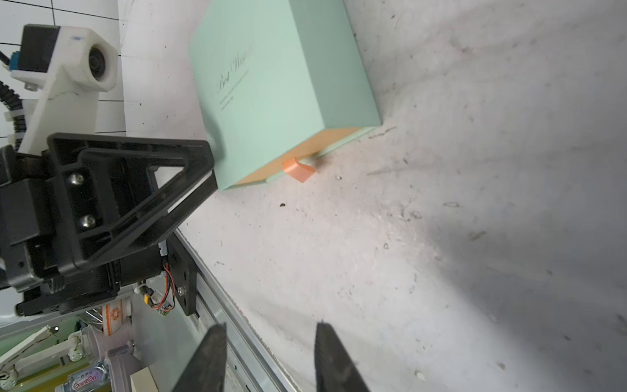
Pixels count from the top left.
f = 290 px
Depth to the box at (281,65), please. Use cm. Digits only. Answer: 11.3
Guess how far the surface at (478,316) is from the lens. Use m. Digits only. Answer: 0.115
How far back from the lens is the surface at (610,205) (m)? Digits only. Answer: 0.086
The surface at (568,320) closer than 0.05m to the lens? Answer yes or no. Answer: no
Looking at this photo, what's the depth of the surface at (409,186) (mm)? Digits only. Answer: 124
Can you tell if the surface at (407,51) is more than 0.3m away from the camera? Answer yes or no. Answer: no
